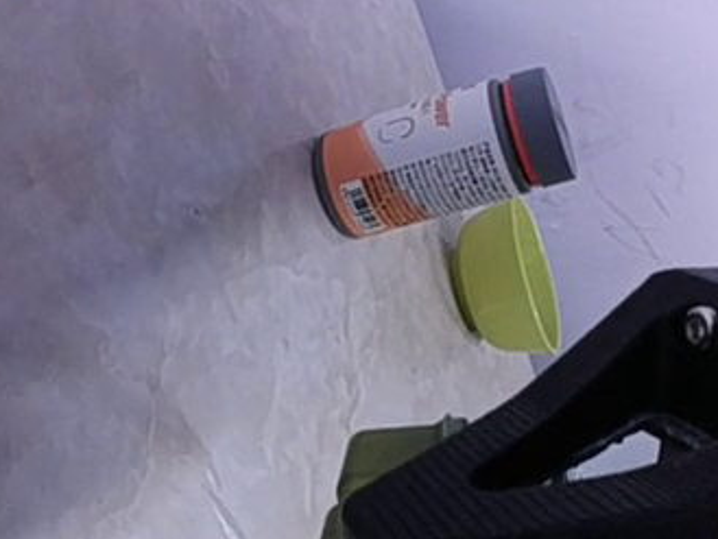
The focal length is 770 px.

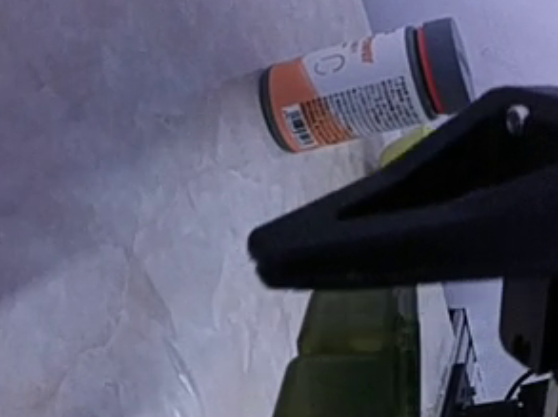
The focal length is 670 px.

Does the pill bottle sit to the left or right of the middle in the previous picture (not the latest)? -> right
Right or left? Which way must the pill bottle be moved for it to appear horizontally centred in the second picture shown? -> left
